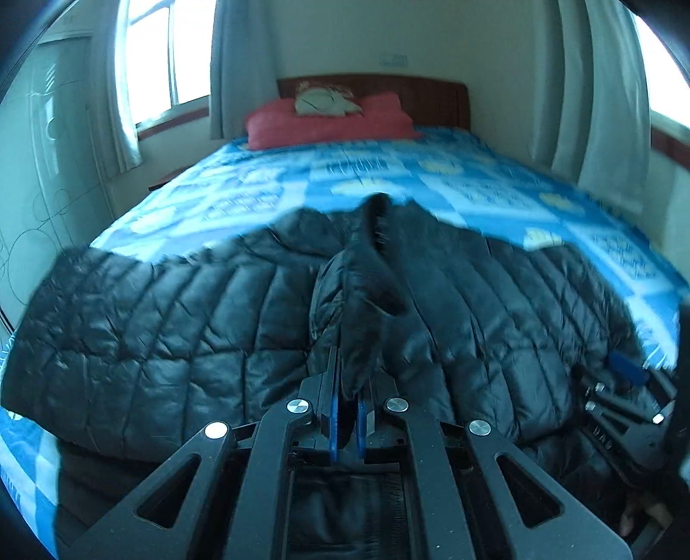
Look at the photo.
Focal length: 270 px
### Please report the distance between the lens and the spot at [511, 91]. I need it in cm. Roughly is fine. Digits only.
73

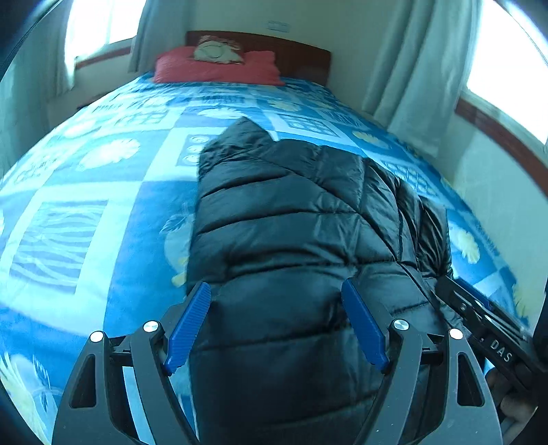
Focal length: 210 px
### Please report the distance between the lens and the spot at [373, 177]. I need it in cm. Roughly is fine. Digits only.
16

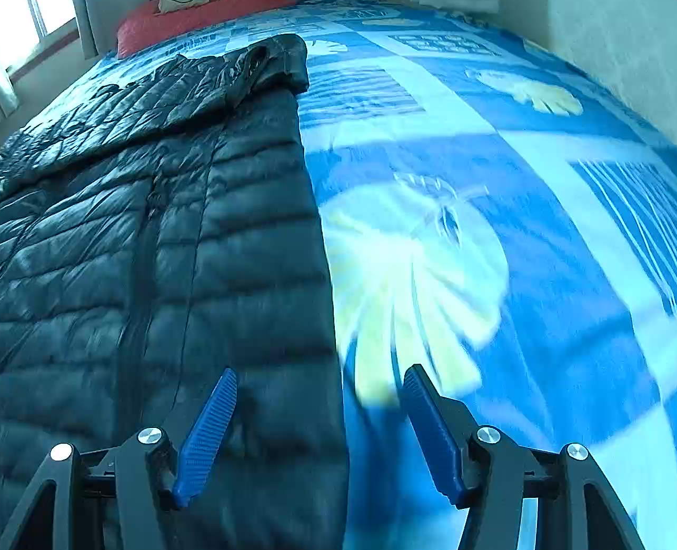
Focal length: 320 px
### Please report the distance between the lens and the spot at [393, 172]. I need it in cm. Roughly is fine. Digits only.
18

